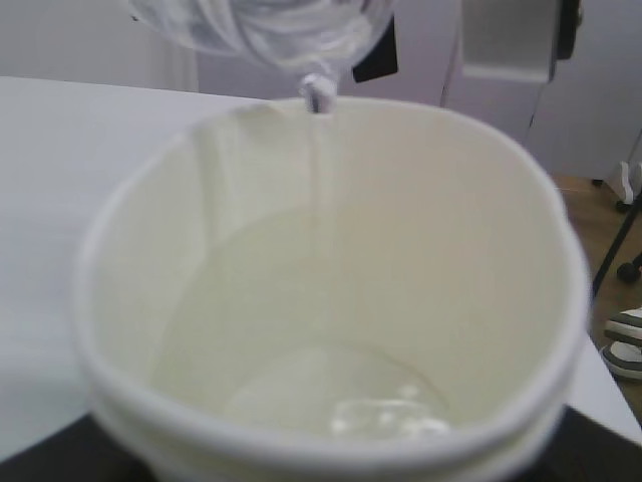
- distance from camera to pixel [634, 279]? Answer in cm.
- 139.9 cm.
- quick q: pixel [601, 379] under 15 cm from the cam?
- no
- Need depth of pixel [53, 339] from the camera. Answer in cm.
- I'd estimate 20.0 cm.
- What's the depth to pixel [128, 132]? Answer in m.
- About 0.375 m from the camera.
